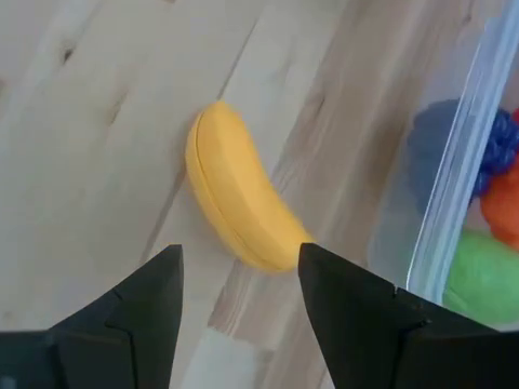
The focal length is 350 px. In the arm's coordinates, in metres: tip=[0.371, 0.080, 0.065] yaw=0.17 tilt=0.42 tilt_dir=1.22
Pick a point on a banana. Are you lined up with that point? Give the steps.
Banana: pixel (262, 231)
Where the gripper would land: (197, 231)
Offset right in the image ≈ 0.025 m
Offset up in the image ≈ 0.003 m
Image right, in the arm's axes = (cos(yaw), sin(yaw)) = (cos(0.17), sin(0.17)) = (0.986, 0.169)
Image up, in the arm's axes = (-sin(yaw), cos(yaw)) = (-0.169, 0.986)
Move = offset right * image right + offset up * image up = 0.025 * (0.986, 0.169) + 0.003 * (-0.169, 0.986) = (0.024, 0.007) m
Goal = tip + move = (0.371, 0.080) + (0.024, 0.007) = (0.395, 0.087) m
Length of the move = sqrt(0.024^2 + 0.007^2) = 0.025 m
Lined up (within 0.02 m)? 0.025 >= 0.02, so no
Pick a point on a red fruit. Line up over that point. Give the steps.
Red fruit: pixel (518, 198)
Where the gripper would land: (197, 231)
Offset right in the image ≈ 0.147 m
Offset up in the image ≈ 0.018 m
Image right, in the arm's axes = (cos(yaw), sin(yaw)) = (cos(0.17), sin(0.17)) = (0.986, 0.169)
Image up, in the arm's axes = (-sin(yaw), cos(yaw)) = (-0.169, 0.986)
Move = offset right * image right + offset up * image up = 0.147 * (0.986, 0.169) + 0.018 * (-0.169, 0.986) = (0.142, 0.043) m
Goal = tip + move = (0.371, 0.080) + (0.142, 0.043) = (0.513, 0.123) m
Length of the move = sqrt(0.142^2 + 0.043^2) = 0.148 m
Lined up to begin with (within 0.02 m)? 0.148 >= 0.02, so no
